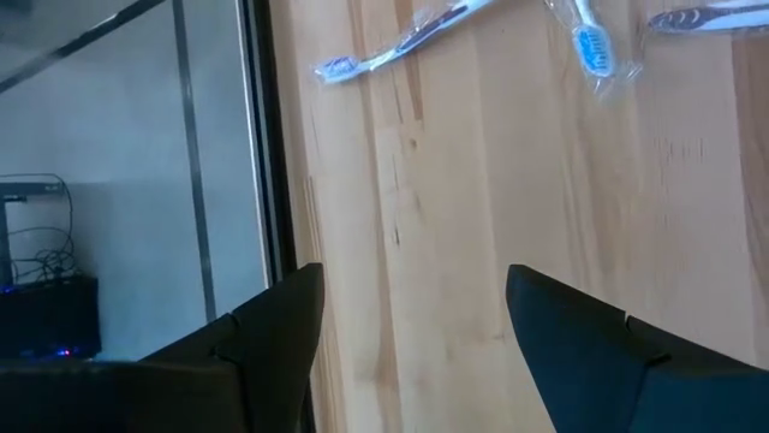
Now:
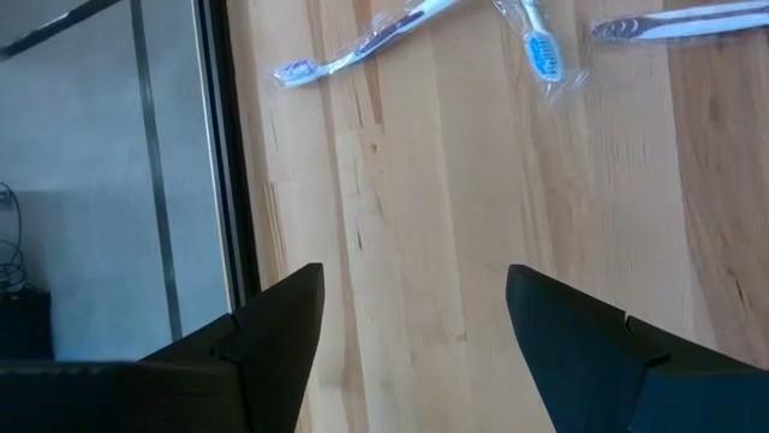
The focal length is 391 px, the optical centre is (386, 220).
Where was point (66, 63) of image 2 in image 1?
[114, 62]
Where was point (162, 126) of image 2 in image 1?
[201, 123]
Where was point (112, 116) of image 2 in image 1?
[154, 112]
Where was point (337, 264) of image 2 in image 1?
[373, 260]
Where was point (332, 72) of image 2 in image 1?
[372, 69]
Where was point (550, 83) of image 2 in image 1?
[600, 78]
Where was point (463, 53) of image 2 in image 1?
[507, 48]
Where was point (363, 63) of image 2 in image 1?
[403, 59]
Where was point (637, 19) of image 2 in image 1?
[699, 9]
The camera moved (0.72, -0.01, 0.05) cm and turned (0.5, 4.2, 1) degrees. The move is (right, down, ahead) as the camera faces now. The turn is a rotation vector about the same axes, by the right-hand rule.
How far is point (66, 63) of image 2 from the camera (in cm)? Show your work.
Match in image 1: (114, 62)
Lens distortion: small
Without the rotation = (114, 62) rotated by (-0.5, -4.2, -1) degrees = (67, 62)
Disparity in x = 67 - 66 = 1 px, too small to triangulate
Estimated depth ≈ 200.9 cm
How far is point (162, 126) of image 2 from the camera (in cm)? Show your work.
Match in image 1: (201, 123)
Lens distortion: small
Without the rotation = (201, 123) rotated by (-0.5, -4.2, -1) degrees = (163, 127)
Disparity in x = 163 - 162 = 1 px, too small to triangulate
Estimated depth ≈ 173.4 cm
